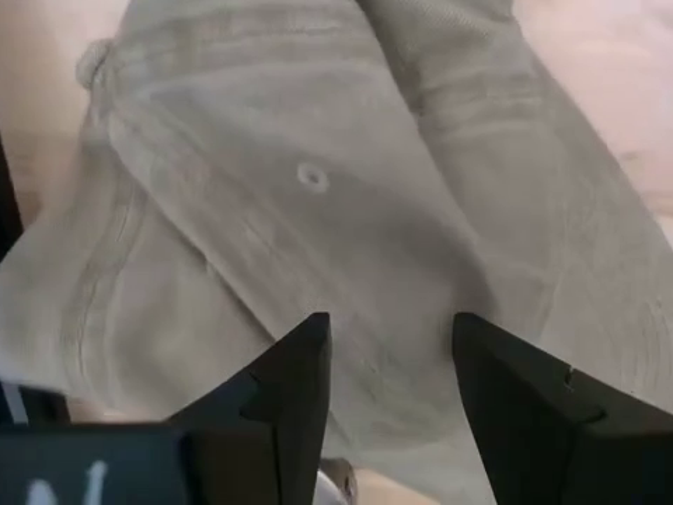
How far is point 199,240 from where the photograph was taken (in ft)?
0.427

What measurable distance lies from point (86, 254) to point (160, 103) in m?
0.052

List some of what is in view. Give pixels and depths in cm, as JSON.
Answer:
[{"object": "tan hat", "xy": [321, 211], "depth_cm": 12.1}]

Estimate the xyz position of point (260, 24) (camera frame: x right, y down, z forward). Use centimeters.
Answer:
(-1.9, -5.6, 11.2)

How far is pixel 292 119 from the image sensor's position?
11.4 centimetres

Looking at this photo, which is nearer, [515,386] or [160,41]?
[515,386]

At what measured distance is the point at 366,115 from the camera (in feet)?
0.365

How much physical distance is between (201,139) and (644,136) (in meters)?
0.131

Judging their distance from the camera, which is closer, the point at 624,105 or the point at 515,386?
the point at 515,386

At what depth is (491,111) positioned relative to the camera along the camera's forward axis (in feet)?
0.380

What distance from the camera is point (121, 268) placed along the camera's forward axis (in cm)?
13.6

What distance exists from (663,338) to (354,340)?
0.314 feet

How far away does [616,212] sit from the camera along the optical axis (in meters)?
0.128

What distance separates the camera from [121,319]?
0.134 meters

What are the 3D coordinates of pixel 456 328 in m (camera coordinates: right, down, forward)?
(0.027, 0.017, 0.100)

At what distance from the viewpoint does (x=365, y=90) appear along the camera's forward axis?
110 millimetres

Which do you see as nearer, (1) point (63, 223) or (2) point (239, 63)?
(2) point (239, 63)

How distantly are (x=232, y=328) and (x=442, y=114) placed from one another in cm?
8.4
